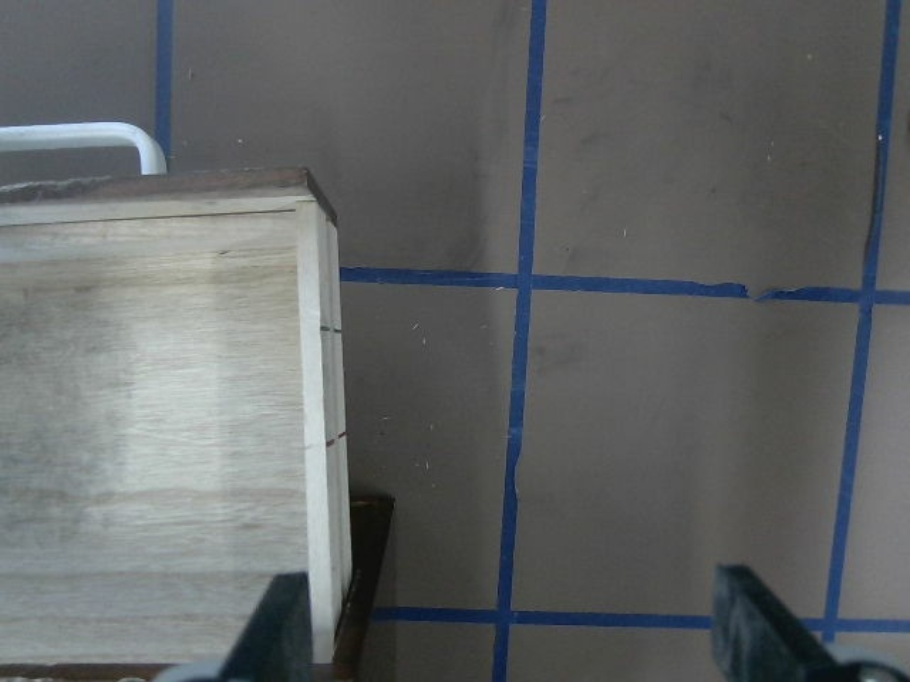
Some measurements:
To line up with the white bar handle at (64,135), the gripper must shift left.
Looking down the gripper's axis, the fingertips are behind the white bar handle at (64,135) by 0.155 m.
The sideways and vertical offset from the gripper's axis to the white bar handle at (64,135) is 0.194 m to the left and 0.138 m up.
